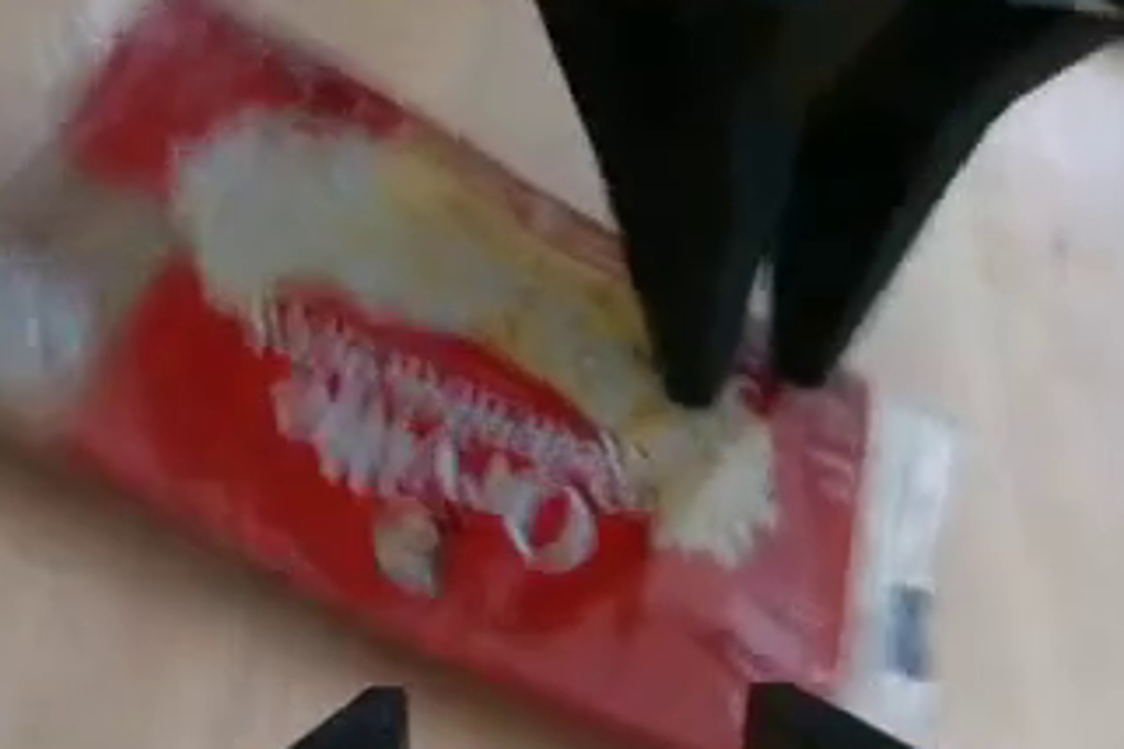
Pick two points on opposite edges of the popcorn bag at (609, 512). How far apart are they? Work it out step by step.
Real size ≈ 17.5 cm
Endpoints: (24, 168), (927, 699)
Apparent size = √((927 - 24)² + (699 - 168)²) = 1048 px
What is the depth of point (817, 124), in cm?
20.1
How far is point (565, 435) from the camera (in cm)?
18.2
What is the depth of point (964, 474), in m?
0.237
